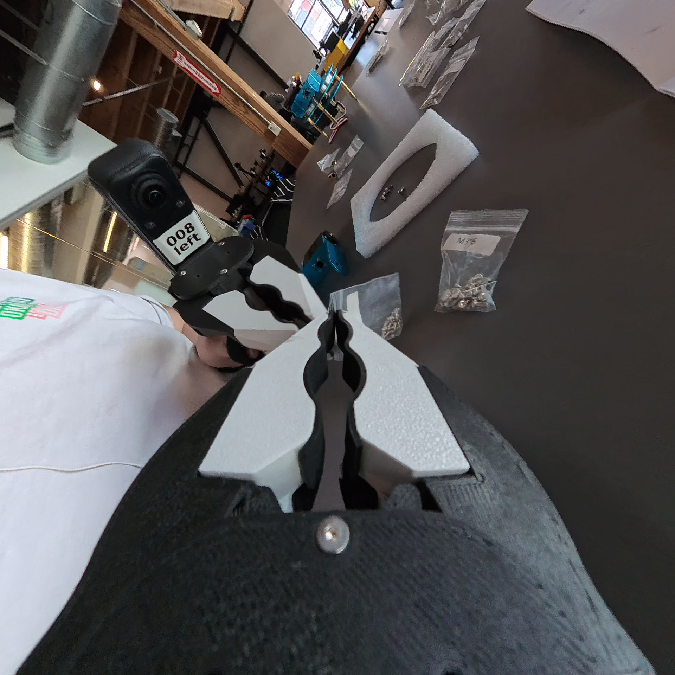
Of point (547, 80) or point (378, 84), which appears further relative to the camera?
point (378, 84)

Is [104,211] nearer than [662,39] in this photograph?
No

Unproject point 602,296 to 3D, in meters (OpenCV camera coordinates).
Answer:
(0.104, -0.016, 0.111)

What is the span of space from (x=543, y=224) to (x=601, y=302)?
0.180 feet

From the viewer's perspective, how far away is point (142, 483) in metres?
0.06

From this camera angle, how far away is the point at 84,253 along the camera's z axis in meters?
4.01

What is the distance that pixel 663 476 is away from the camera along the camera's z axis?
8.1 cm

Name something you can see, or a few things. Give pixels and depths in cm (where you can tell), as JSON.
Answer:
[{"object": "white foam block", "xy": [412, 182]}, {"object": "bag", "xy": [376, 303], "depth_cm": 16.8}, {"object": "blue assembly", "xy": [314, 95], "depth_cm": 57.8}]

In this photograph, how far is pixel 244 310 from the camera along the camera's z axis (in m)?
0.19

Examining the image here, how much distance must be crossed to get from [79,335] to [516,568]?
0.35 m

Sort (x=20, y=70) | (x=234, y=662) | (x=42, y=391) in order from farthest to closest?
(x=20, y=70)
(x=42, y=391)
(x=234, y=662)

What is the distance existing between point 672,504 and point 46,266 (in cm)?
528.1

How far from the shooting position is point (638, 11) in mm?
139

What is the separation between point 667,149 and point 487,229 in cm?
6.8

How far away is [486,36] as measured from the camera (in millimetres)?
276

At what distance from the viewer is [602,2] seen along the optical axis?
0.16 m

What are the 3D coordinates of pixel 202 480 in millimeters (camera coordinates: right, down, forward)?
(-30, 32, 63)

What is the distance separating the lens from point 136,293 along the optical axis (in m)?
3.10
